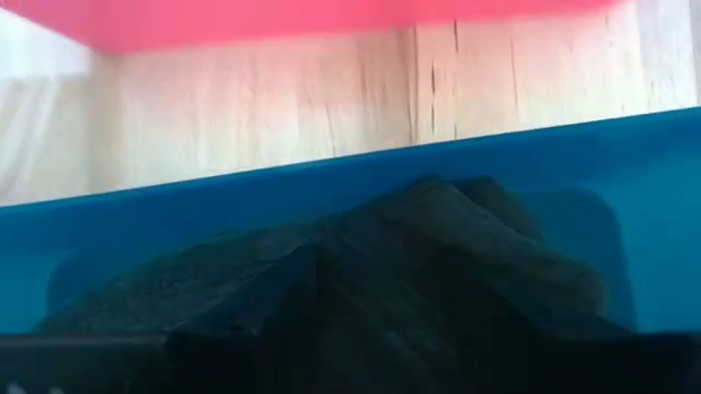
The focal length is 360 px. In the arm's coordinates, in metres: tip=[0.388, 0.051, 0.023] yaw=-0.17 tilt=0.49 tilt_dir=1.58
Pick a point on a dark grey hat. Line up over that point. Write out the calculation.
Dark grey hat: at (416, 273)
Going straight down, the gripper lands at: (381, 256)
Error right in the image ≈ 0.013 m
Error up in the image ≈ -0.006 m
Image right, in the arm's axes = (cos(yaw), sin(yaw)) = (cos(-0.17), sin(-0.17)) = (0.986, -0.169)
Image up, in the arm's axes = (-sin(yaw), cos(yaw)) = (0.169, 0.986)
Move = error right × image right + error up × image up = 0.013 × (0.986, -0.169) + (-0.006) × (0.169, 0.986) = (0.012, -0.008) m
Goal = tip + move = (0.388, 0.051) + (0.012, -0.008) = (0.400, 0.043) m
Length of the move = √(0.012² + (-0.008)²) = 0.014 m
Already lined up (within 0.02 m)? 0.014 < 0.02, so yes
